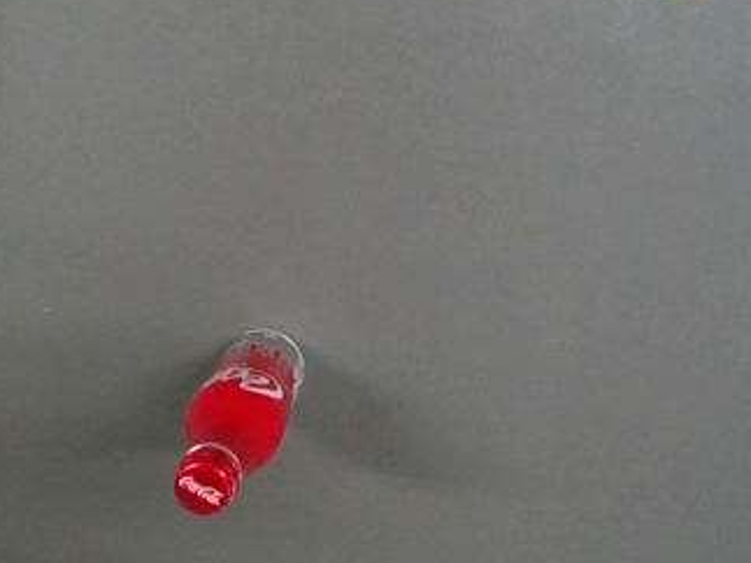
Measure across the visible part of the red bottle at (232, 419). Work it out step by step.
True size ≈ 5.1 cm
Opposite edges: (196, 396), (278, 449)
Size in pixels = √((278 − 196)² + (449 − 396)²) = 98 px
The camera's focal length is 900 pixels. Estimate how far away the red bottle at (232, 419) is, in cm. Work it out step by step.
Depth = focal length × true size ÷ size in pixels = 900 × 5.1 ÷ 98 = 46.8 cm
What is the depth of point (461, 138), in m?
0.550
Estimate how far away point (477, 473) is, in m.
0.599
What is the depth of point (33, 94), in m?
0.556
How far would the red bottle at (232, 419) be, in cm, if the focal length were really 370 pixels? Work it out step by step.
Depth = focal length × true size ÷ size in pixels = 370 × 5.1 ÷ 98 = 19.3 cm
